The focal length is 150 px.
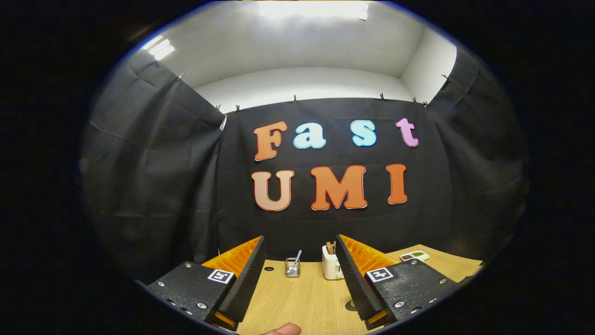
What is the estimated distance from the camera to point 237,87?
5.798 feet

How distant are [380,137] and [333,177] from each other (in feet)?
1.71

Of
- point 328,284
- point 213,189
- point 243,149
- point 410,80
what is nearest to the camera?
point 328,284

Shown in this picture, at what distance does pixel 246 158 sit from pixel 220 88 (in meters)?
1.88

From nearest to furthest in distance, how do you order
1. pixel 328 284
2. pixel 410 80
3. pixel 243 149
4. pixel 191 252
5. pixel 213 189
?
pixel 328 284 → pixel 191 252 → pixel 213 189 → pixel 243 149 → pixel 410 80

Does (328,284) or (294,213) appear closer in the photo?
(328,284)

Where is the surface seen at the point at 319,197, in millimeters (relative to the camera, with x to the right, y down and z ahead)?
(105, 159, 891)

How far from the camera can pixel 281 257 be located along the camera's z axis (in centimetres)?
83.3

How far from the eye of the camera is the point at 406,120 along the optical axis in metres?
1.03

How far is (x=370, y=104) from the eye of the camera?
111.3 centimetres

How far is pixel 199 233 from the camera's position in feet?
2.37

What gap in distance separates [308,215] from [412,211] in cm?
71.8

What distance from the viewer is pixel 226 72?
67.73 inches

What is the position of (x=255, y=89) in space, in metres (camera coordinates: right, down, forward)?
(-0.637, -1.321, 1.720)

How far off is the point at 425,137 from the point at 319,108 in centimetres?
98.0

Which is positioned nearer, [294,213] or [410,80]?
[294,213]

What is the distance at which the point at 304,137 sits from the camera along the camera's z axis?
103.6cm

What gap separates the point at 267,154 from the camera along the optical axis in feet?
3.38

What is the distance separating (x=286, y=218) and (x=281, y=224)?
5.1cm

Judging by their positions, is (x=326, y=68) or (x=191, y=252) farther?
(x=326, y=68)

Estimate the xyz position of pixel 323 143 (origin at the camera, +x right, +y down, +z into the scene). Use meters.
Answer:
(0.148, -0.237, 1.008)

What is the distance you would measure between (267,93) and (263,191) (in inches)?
60.02

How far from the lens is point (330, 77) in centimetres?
179.6
